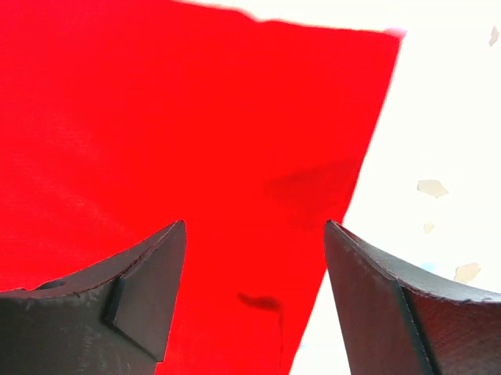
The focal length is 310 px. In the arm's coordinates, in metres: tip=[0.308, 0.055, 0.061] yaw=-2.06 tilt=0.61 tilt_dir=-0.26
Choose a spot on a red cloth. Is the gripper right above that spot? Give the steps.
Red cloth: pixel (152, 113)
Going straight down, the gripper lands at: (267, 198)
Gap right in the image ≈ -0.071 m
Gap up in the image ≈ 0.053 m
Image right, in the arm's axes = (cos(yaw), sin(yaw)) = (cos(-2.06), sin(-2.06)) = (-0.470, -0.883)
Image up, in the arm's axes = (-sin(yaw), cos(yaw)) = (0.883, -0.470)
Move = gap right × image right + gap up × image up = -0.071 × (-0.470, -0.883) + 0.053 × (0.883, -0.470) = (0.080, 0.038) m
Target = tip + move = (0.308, 0.055) + (0.080, 0.038) = (0.388, 0.093) m
Distance to move = √(0.080² + 0.038²) = 0.089 m
Lined up (within 0.02 m)? 0.089 ≥ 0.02, so no
